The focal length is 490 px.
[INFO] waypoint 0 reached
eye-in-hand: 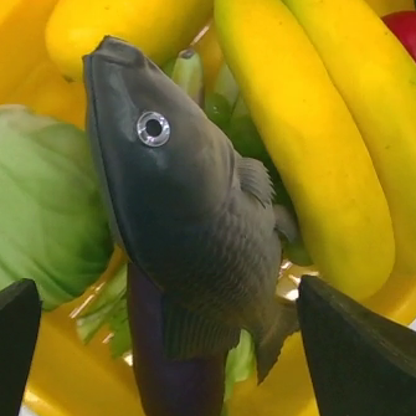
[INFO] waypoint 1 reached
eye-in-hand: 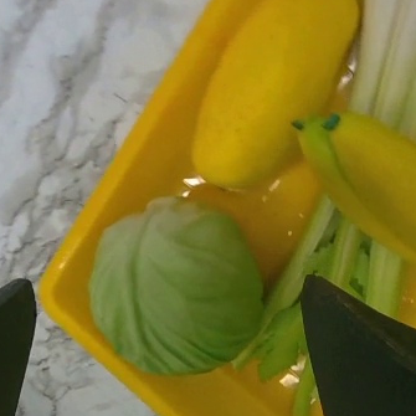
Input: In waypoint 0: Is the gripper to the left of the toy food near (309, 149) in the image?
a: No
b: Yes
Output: b: Yes
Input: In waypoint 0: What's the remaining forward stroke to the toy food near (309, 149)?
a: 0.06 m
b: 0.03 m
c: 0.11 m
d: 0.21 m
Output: a: 0.06 m
